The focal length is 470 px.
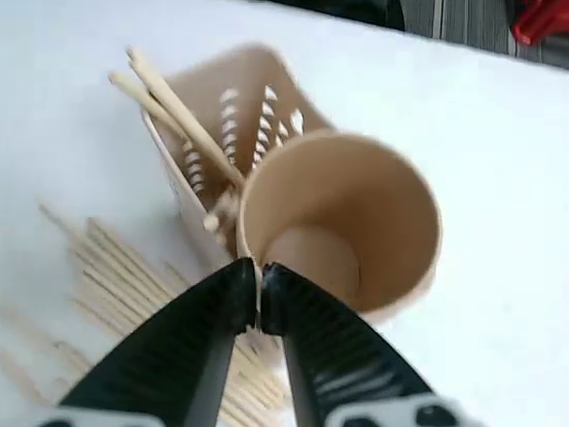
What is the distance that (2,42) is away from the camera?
1.344 ft

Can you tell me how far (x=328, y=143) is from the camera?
7.62 inches

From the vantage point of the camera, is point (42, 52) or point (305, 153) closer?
point (305, 153)

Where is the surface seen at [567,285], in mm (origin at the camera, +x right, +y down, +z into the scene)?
(221, 56, 371)

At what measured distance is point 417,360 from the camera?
34.2cm

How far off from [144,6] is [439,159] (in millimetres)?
303

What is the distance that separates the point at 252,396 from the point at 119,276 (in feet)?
0.422

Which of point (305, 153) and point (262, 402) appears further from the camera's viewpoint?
point (262, 402)

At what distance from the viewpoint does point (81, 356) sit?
0.322m

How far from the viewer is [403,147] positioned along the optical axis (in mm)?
403

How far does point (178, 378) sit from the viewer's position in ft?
0.297

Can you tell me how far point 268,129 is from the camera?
27.5 cm

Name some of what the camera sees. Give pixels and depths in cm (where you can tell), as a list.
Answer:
- cream perforated plastic basket (251, 84): 25.5 cm
- tan paper cup (363, 218)

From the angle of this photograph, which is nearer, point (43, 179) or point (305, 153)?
point (305, 153)

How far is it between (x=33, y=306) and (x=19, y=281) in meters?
0.022

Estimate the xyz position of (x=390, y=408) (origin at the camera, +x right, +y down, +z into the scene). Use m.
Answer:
(0.018, 0.034, 0.083)

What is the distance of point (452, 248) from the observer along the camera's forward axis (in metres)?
0.374

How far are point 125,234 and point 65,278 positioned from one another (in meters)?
0.052
